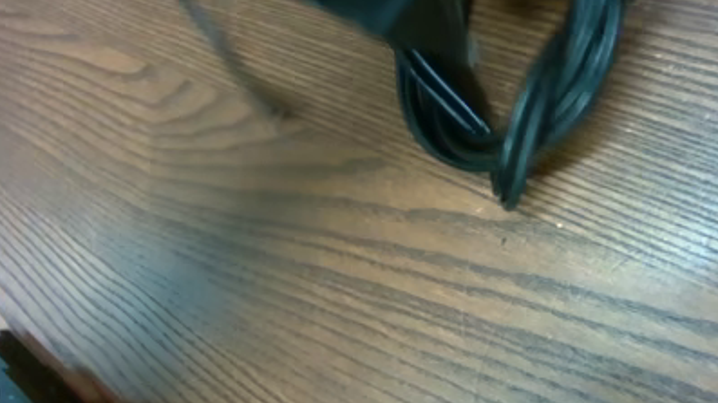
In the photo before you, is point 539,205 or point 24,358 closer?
point 539,205

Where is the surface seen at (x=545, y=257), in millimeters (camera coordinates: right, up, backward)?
(70, -21, -214)

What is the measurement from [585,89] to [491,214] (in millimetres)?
58

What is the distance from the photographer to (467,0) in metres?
0.25

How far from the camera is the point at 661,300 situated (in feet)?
0.62

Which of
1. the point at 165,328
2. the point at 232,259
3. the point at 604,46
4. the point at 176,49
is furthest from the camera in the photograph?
the point at 176,49

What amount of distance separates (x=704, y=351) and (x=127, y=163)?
1.047 feet

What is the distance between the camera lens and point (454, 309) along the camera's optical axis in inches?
9.11

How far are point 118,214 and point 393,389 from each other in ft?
0.70

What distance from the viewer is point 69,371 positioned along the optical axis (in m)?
0.38

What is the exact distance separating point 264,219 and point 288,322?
0.05 meters

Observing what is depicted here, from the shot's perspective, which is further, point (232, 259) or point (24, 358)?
point (24, 358)

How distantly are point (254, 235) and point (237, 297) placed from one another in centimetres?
3.2

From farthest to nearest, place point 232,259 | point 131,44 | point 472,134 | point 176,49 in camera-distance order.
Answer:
point 131,44 → point 176,49 → point 232,259 → point 472,134

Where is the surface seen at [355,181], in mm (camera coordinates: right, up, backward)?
(-1, 9, -267)

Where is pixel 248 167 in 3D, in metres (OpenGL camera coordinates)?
(-0.055, 0.017, -0.307)

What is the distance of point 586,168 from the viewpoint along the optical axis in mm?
209

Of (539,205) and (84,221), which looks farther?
(84,221)

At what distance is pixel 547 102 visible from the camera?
0.662 ft

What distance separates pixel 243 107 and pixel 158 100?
2.78 inches

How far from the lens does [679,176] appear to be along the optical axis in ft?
0.63

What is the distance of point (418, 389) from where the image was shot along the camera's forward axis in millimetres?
236

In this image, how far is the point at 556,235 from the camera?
0.697 ft
